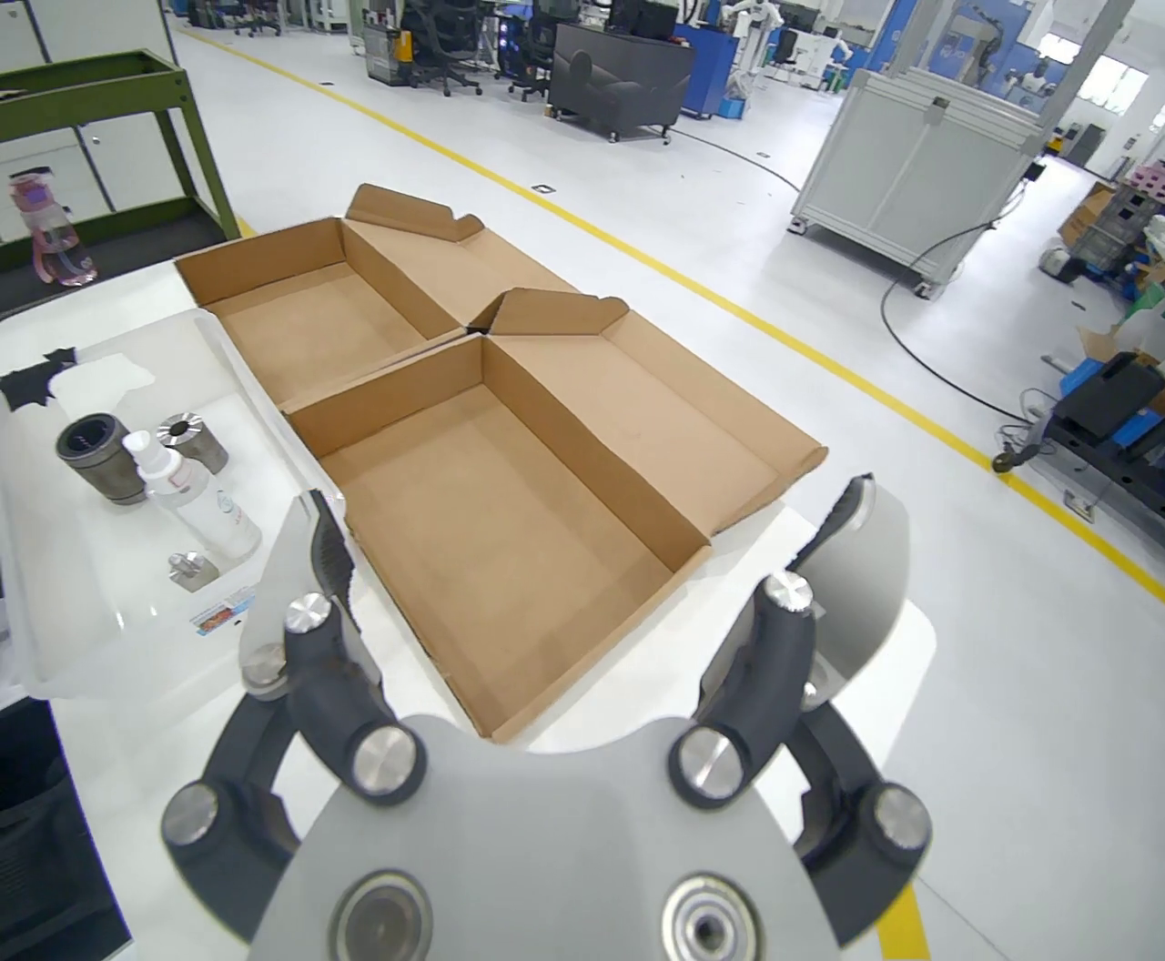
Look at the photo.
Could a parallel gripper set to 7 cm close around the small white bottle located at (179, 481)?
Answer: yep
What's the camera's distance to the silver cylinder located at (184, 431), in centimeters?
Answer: ~38.8 cm
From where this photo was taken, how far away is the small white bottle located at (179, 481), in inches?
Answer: ~11.4 in
